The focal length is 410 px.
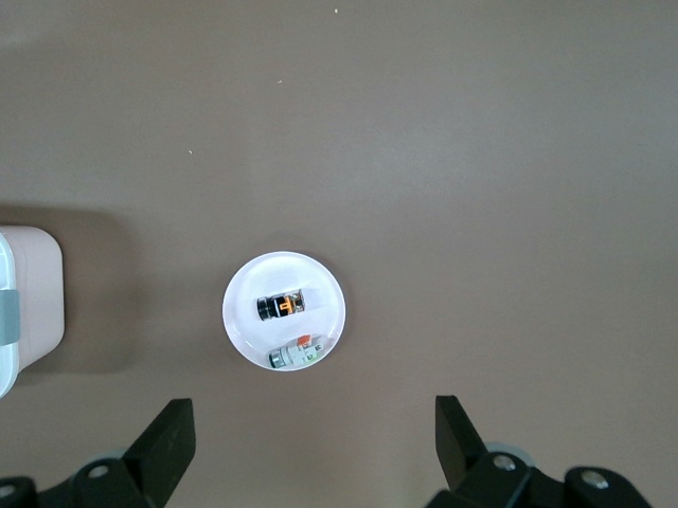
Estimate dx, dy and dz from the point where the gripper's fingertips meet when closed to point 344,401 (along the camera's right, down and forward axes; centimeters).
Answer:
(1.6, 17.2, 48.6)

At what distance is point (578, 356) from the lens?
0.65 meters

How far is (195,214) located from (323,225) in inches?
7.63

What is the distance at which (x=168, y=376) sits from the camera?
643mm

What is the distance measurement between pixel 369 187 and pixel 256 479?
503mm

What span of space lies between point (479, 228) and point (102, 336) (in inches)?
23.88

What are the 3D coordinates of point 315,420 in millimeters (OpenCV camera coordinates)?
(-42, 264, 653)

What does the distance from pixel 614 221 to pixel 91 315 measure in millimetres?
821

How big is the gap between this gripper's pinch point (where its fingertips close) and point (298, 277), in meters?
0.46

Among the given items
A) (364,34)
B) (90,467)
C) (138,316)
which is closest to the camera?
(90,467)

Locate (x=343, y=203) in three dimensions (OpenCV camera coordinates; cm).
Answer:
(0.4, -7.8, 61.6)

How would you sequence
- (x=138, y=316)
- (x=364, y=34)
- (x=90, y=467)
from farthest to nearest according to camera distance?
(x=138, y=316)
(x=364, y=34)
(x=90, y=467)

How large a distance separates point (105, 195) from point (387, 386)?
0.52 metres

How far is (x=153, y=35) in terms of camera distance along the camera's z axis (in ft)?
1.93

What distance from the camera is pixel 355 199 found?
61.6 cm

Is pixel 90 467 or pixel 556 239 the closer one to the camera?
pixel 90 467

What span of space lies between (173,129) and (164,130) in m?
0.01

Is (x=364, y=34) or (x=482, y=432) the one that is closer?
(x=364, y=34)

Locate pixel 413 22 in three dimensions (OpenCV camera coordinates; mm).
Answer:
(105, -337, 589)

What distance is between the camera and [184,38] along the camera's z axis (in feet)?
1.93

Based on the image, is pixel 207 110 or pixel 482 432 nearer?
pixel 207 110

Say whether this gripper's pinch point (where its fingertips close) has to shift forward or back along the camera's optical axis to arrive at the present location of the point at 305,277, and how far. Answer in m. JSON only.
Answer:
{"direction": "forward", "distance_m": 0.458}

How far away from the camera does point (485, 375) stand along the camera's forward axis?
0.65m

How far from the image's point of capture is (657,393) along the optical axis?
65.4 centimetres

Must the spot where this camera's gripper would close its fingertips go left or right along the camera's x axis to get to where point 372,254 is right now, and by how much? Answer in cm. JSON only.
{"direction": "right", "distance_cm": 5.8}

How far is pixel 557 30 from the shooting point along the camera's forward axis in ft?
1.94

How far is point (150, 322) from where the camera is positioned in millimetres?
633
